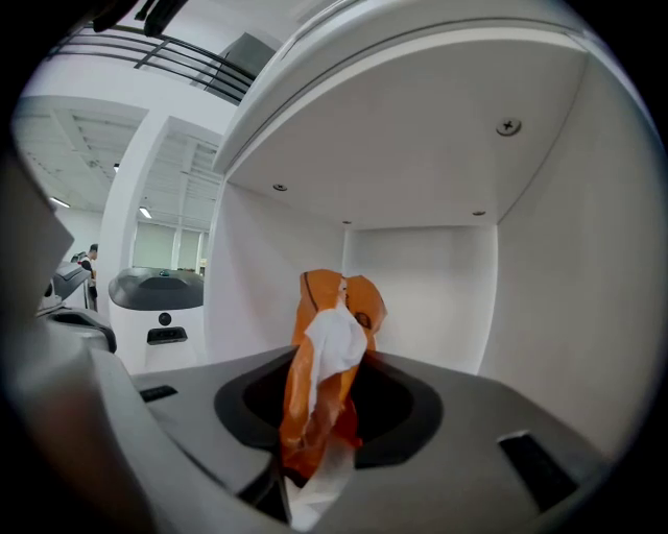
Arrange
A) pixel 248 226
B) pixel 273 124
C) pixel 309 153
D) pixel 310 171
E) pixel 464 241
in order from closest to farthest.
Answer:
pixel 273 124, pixel 309 153, pixel 310 171, pixel 248 226, pixel 464 241

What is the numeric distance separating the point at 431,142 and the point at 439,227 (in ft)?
0.53

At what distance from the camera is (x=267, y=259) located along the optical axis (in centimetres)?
18.1

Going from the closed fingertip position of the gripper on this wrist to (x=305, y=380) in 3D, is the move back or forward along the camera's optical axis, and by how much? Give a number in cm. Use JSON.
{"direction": "back", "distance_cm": 3.3}

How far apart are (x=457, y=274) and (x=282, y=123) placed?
24.9cm

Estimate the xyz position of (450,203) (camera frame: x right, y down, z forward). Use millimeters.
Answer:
(122, -66, 138)

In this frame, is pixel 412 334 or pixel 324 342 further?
pixel 412 334

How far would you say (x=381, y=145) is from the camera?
3.38 inches

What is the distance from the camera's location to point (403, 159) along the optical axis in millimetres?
94

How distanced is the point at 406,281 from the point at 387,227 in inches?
3.58

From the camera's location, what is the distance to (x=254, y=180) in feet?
0.45

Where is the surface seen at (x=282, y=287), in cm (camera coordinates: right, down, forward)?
(-6.9, 2.8, 19.9)

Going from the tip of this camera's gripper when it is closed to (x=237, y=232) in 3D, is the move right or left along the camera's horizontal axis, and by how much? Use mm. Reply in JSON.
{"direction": "left", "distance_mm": 96}

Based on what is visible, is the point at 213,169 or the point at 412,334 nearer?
the point at 213,169

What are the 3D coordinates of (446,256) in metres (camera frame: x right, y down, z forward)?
(0.157, -0.014, 0.196)

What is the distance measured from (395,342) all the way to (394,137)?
0.26m

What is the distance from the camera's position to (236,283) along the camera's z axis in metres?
0.15

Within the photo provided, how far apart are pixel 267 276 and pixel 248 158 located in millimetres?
128

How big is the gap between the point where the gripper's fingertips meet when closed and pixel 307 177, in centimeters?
13.8

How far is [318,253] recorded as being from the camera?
0.814ft

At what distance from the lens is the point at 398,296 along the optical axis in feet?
0.77

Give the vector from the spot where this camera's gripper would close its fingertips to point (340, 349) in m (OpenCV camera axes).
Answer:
(0.010, -0.007, -0.025)

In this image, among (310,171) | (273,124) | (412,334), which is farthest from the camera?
(412,334)

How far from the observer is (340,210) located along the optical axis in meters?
0.20

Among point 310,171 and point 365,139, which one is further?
point 310,171

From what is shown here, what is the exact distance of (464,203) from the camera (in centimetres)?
13.0

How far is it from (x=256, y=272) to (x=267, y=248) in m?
0.03
